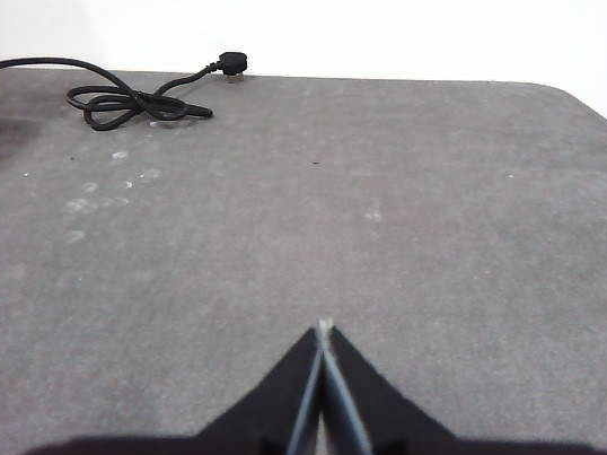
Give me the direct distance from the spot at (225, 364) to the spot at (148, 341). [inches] 1.8 in
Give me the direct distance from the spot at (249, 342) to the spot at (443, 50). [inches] 22.7 in
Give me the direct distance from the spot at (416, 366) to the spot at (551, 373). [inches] 3.0 in
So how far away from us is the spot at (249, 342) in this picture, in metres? 0.289 m
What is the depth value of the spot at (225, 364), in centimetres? 27.5 cm
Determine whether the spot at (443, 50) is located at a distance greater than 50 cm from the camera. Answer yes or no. Yes
